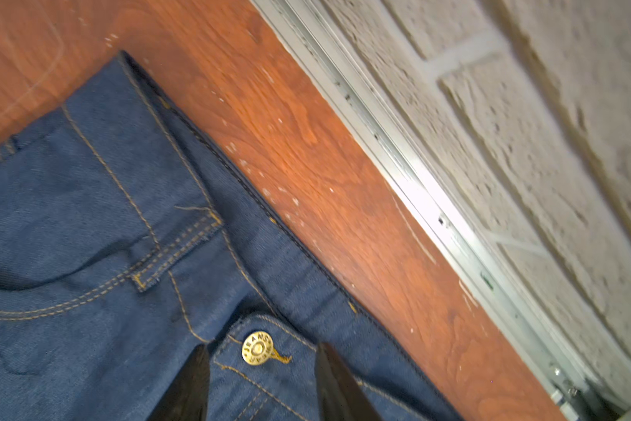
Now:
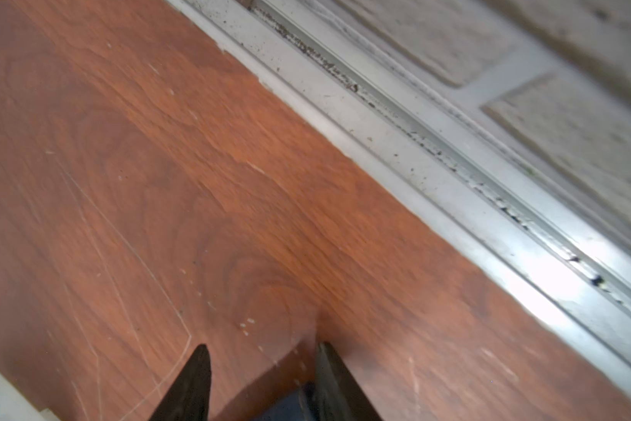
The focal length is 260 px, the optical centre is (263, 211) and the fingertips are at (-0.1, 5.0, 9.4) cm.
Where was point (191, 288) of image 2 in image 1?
[65, 5]
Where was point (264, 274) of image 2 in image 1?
[127, 0]
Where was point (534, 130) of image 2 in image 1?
out of view
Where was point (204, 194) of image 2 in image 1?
out of view
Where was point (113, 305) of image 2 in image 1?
out of view
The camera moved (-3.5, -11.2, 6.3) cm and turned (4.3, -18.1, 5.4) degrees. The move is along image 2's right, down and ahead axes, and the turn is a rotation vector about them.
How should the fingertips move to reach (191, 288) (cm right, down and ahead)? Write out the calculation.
In image 1: (65, 5)
Lens distortion: small, but non-square pixels can throw off triangulation
Estimated depth ~ 10.8 cm
Right of the camera ~ -3.0 cm
Down from the camera ~ 3.0 cm
Offset = (right, down, depth) - fingertips = (-3.0, 3.0, 10.8) - (-0.1, 5.0, 9.4) = (-2.9, -2.0, 1.4) cm
Between the fingers? no
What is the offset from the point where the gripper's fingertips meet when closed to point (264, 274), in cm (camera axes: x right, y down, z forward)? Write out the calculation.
In image 1: (127, 0)
Lens distortion: small, but non-square pixels can throw off triangulation
Estimated depth ~ 10.0 cm
Right of the camera = (x - centre x) * depth / focal length = (264 - 263) * 10.0 / 260 = 0.0 cm
Down from the camera = (y - centre y) * depth / focal length = (274 - 211) * 10.0 / 260 = 2.4 cm
Offset = (right, down, depth) - fingertips = (0.0, 2.4, 10.0) - (-0.1, 5.0, 9.4) = (0.1, -2.6, 0.6) cm
Between the fingers? no
